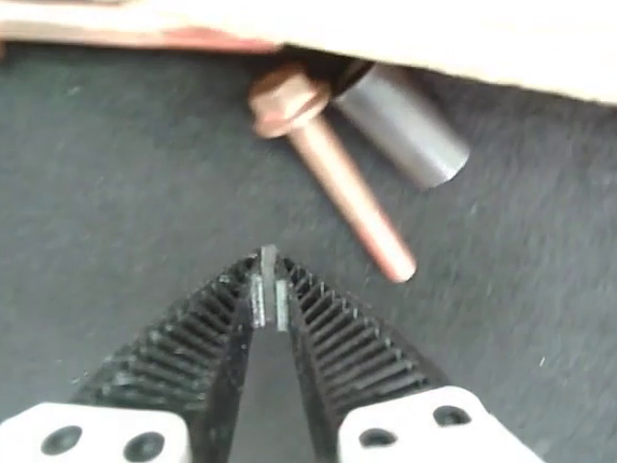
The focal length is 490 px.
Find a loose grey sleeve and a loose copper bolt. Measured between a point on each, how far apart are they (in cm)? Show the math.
Loose grey sleeve: pixel (401, 140), depth: about 11.8 cm
Loose copper bolt: pixel (331, 188), depth: about 12.7 cm
Difference in the image plane: about 2.0 cm
Depth difference = 12.7 - 11.8 = 0.9 cm
Total distance = sqrt(difference in the image plane^2 + depth difference^2) = sqrt(2.0^2 + 0.9^2) = 2.2 cm
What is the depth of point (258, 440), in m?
0.192
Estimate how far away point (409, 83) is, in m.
0.113
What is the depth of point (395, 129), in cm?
11.7
